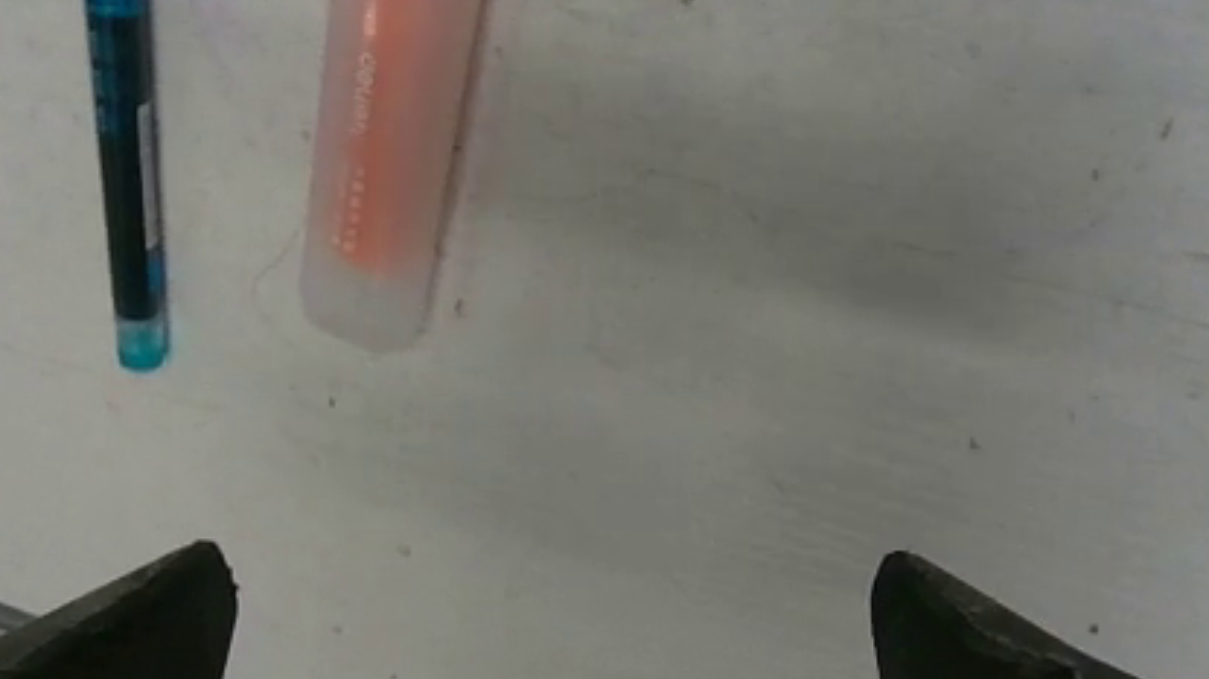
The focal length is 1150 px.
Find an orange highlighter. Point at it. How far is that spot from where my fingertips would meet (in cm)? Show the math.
Where the fingertips would meet: at (549, 581), depth ≈ 14.9 cm
Orange highlighter: at (388, 103), depth ≈ 18.2 cm
Ahead = object depth − fingertip depth = 18.2 − 14.9 = 3.3 cm
Right of the fingertips ≈ -2.7 cm
Down from the fingertips ≈ -7.3 cm
Straight-line distance = √(ahead² + right² + down²) = √(3.3² + (-2.7)² + (-7.3)²) = 8.5 cm
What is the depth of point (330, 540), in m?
0.264
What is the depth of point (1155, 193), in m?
0.164
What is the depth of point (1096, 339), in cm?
17.8
